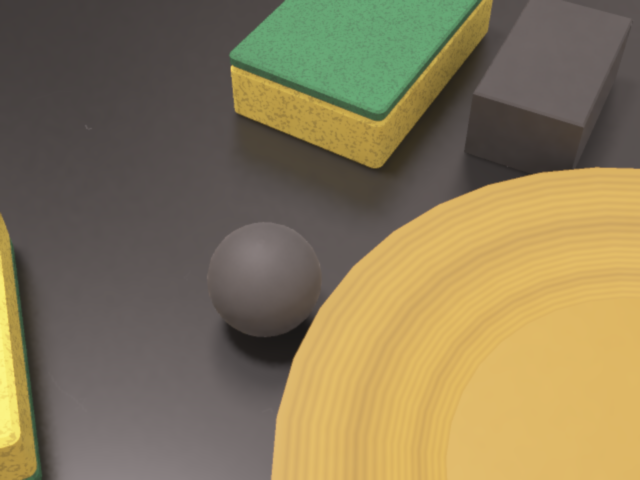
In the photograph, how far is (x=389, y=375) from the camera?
306 millimetres

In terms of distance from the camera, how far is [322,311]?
31.6cm

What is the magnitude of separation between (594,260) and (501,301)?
0.04m

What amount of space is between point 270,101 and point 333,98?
0.03 m

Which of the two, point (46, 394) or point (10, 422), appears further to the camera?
point (46, 394)

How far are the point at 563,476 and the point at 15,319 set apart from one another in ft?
0.62

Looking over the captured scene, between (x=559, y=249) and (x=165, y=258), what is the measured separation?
0.15 m

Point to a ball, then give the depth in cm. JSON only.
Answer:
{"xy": [264, 279], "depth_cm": 30.2}

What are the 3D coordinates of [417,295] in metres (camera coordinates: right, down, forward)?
(0.034, 0.020, 0.326)

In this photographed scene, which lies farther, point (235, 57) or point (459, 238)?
point (235, 57)

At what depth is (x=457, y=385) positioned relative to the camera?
311mm

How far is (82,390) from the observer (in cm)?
31.6

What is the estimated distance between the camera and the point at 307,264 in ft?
1.02

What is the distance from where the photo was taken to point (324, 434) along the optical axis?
0.29 metres

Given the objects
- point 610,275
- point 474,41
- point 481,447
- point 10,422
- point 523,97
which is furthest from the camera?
point 474,41

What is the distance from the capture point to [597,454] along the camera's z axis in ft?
0.97

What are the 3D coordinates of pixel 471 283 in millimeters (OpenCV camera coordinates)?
(55, 16, 332)

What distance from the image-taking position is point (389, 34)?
39.3cm
